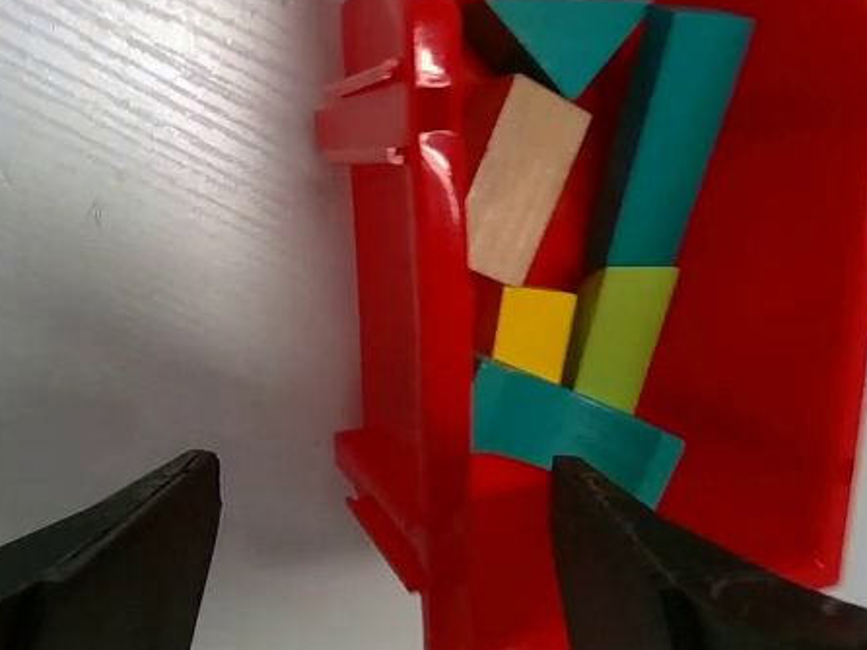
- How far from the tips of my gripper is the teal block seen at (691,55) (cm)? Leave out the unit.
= 13.9
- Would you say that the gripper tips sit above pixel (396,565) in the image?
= yes
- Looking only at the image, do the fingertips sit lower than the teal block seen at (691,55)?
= yes
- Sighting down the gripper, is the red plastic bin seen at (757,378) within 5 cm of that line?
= no
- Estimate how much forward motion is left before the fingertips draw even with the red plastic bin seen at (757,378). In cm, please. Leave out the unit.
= 5.5
